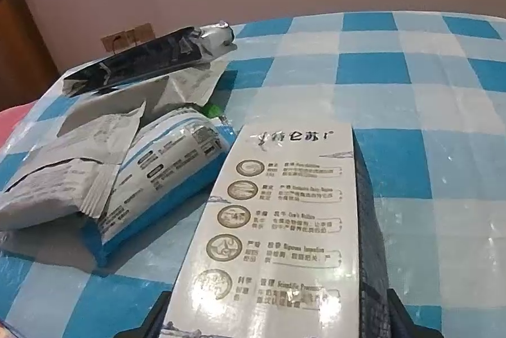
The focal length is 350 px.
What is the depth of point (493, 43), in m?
0.27
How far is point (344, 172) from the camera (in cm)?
12.9
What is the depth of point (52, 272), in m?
0.17
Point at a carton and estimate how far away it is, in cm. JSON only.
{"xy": [274, 337], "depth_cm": 8.4}
